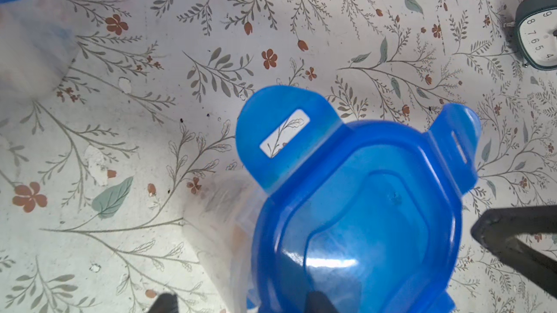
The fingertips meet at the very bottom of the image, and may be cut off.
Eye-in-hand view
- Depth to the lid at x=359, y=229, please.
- Around 10.1 cm.
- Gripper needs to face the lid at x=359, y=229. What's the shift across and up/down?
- 3.9 cm to the right, 1.8 cm up.
